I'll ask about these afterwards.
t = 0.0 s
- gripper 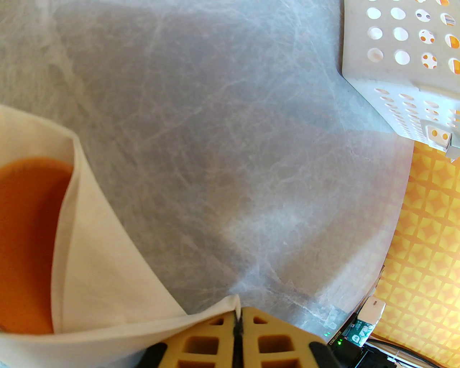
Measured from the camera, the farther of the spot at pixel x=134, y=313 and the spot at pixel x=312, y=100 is the spot at pixel x=312, y=100.
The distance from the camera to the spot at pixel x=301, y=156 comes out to 10.8 centimeters.
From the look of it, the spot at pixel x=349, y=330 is 42.2 centimeters from the camera.
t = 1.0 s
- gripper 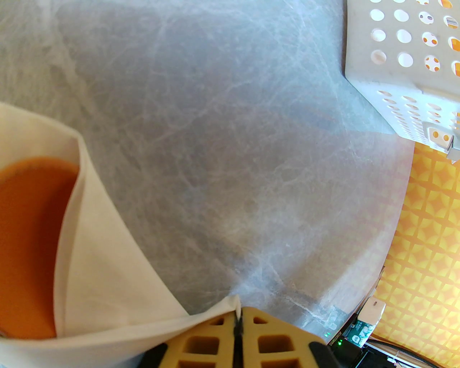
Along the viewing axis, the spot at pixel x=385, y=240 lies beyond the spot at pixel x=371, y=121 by 20.5 centimeters.
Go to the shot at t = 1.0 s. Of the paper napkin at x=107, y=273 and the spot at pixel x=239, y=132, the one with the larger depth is the spot at pixel x=239, y=132.
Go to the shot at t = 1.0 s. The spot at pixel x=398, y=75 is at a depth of 8.4 centimeters.
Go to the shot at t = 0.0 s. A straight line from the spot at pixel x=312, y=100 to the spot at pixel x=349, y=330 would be 52.9 centimeters long.
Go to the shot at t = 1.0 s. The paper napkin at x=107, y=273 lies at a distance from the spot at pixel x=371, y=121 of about 19.3 centimeters.
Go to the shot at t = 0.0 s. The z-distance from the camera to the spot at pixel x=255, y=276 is 11.2 centimeters.
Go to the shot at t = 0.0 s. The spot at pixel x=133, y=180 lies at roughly 6.1 centimeters from the camera.
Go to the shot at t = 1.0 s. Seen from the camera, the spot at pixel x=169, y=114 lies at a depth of 6.0 centimeters.
